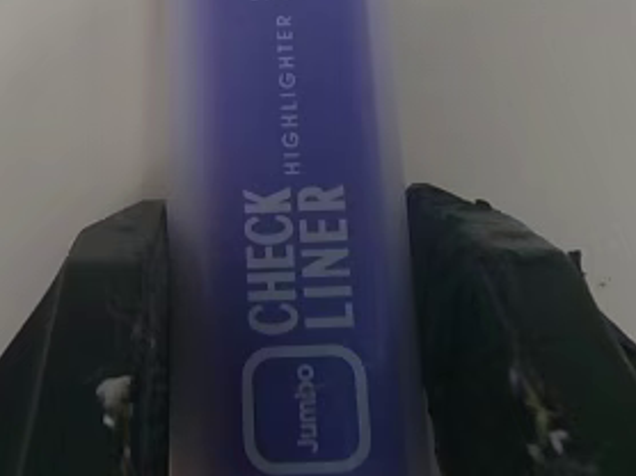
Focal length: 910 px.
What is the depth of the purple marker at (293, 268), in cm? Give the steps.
True span ≈ 2.2 cm
Edges: (177, 274), (405, 264)
Apparent span = sqrt((405 - 177)^2 + (274 - 264)^2) = 228 px
Depth = focal length * true span / apparent span = 910 * 2.2 / 228 = 8.8 cm
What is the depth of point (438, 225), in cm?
8.7
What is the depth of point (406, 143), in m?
0.11
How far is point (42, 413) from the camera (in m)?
0.06
